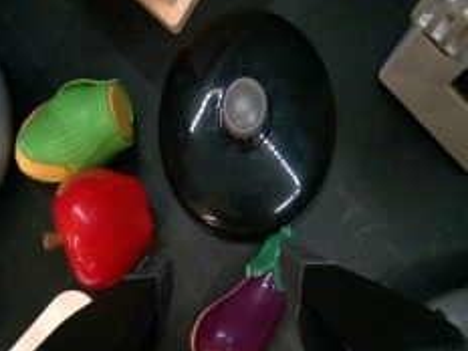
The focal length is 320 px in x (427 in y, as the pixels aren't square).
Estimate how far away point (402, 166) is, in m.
0.20
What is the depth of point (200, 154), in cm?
20.1
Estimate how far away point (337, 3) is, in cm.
20.9
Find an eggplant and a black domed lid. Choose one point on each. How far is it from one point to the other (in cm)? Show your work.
Eggplant: pixel (230, 335), depth ≈ 17.8 cm
Black domed lid: pixel (249, 113), depth ≈ 18.4 cm
Gap in the image plane ≈ 9.6 cm
Depth gap = 18.4 - 17.8 = 0.6 cm
Total distance = √(gap in the image plane² + depth gap²) = √(9.6² + 0.6²) = 9.6 cm
